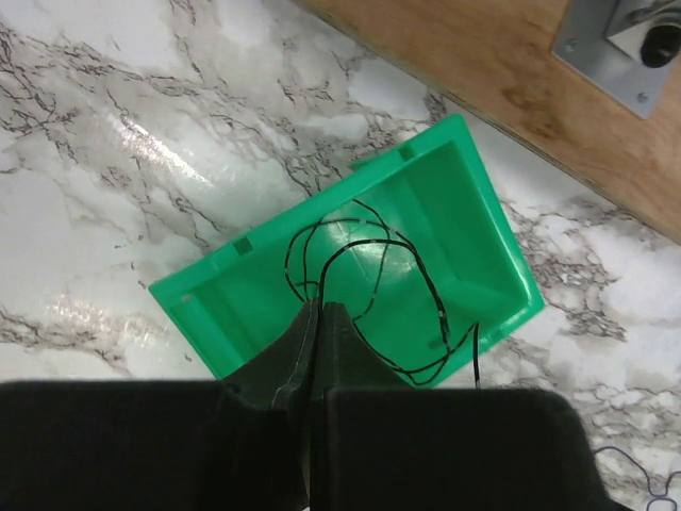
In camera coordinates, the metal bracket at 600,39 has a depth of 29.2cm.
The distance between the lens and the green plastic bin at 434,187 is 25.0cm.
